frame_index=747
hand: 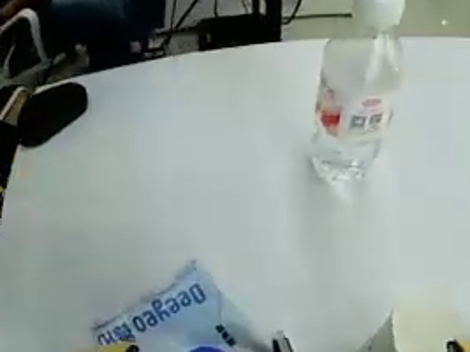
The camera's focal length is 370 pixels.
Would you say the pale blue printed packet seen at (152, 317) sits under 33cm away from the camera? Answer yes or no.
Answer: yes
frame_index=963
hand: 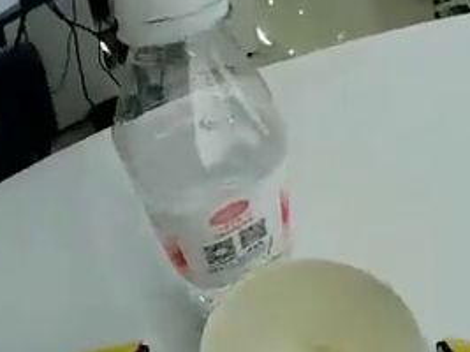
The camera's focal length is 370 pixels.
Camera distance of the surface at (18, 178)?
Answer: 30.6cm
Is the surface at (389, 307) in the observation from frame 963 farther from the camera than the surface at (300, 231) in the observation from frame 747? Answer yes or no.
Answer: no
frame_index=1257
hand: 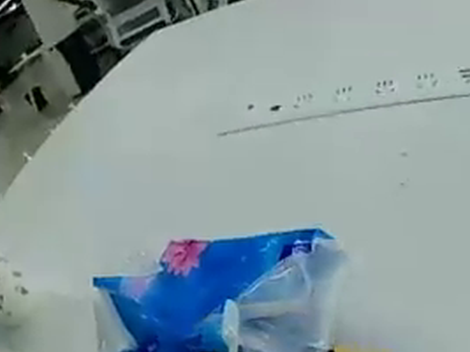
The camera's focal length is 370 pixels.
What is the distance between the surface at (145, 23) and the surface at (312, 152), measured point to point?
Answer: 265.2cm
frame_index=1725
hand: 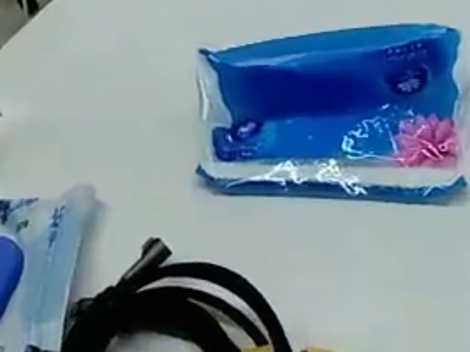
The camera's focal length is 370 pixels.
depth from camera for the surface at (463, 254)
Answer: 12.2cm
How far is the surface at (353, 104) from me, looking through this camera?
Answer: 17.2cm
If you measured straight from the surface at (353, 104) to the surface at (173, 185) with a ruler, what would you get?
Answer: 9.9cm
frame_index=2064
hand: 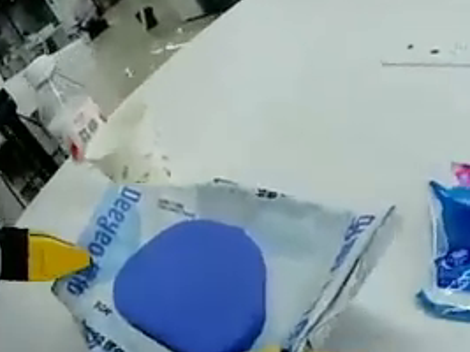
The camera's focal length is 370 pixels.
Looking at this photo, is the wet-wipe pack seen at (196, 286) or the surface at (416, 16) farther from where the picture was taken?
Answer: the surface at (416, 16)
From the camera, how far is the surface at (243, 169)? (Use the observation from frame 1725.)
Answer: 17.6cm
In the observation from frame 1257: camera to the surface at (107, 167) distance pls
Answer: 44.3cm
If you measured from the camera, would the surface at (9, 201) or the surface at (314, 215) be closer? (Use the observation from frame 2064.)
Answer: the surface at (314, 215)
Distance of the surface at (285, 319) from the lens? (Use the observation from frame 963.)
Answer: 10.9cm
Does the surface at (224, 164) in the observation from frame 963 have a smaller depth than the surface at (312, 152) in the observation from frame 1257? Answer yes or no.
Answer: yes
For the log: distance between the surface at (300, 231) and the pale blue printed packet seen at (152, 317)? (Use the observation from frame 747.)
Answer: 13.2cm
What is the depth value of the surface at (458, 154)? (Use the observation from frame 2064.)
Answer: 23.8cm
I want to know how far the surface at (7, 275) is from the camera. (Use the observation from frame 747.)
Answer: 28.2cm
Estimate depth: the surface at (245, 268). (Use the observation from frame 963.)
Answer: 13.8cm
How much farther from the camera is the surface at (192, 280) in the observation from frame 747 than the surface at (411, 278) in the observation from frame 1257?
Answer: 6.6cm
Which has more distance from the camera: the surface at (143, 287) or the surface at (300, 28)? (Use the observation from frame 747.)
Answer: the surface at (300, 28)
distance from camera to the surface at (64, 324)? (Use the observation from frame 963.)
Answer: 20.0cm
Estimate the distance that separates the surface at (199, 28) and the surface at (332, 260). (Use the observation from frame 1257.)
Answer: 76.8cm
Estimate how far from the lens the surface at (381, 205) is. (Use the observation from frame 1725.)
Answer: 14.9cm
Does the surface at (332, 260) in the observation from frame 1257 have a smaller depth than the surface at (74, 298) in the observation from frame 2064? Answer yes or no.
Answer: yes
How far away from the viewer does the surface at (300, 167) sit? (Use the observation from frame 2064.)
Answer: 30.4cm
